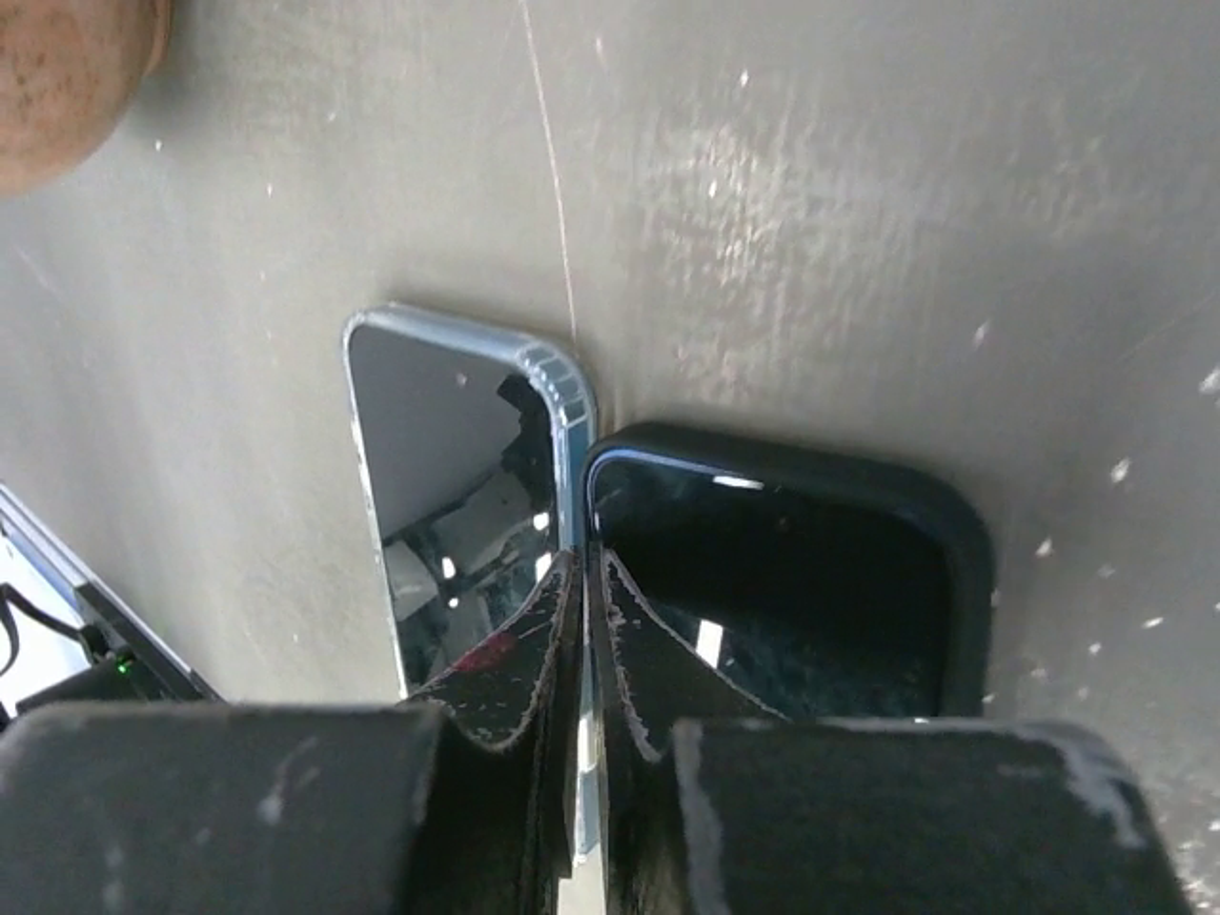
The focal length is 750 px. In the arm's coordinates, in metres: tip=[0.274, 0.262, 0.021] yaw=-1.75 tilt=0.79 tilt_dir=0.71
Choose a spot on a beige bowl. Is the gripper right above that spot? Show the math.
Beige bowl: pixel (73, 56)
Where the gripper would land: (633, 538)
Gap right in the picture ≈ -0.134 m
Gap up in the picture ≈ 0.096 m
Picture right, in the arm's axes = (cos(yaw), sin(yaw)) = (cos(-1.75), sin(-1.75)) = (-0.178, -0.984)
Picture up, in the arm's axes = (-sin(yaw), cos(yaw)) = (0.984, -0.178)
Move = gap right × picture right + gap up × picture up = -0.134 × (-0.178, -0.984) + 0.096 × (0.984, -0.178) = (0.118, 0.115) m
New position = tip + move = (0.274, 0.262) + (0.118, 0.115) = (0.392, 0.377) m
Distance to move = √(0.118² + 0.115²) = 0.165 m
Lined up (within 0.02 m)? 0.165 ≥ 0.02, so no
